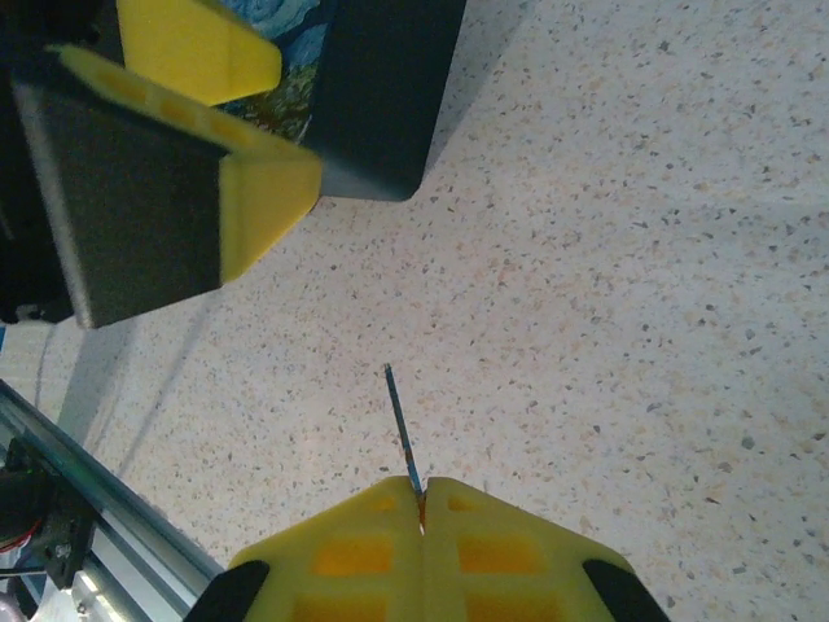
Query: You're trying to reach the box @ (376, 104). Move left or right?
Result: left
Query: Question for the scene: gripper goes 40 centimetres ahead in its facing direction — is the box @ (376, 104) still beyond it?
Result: no
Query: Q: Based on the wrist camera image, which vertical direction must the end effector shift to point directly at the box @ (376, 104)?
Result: up
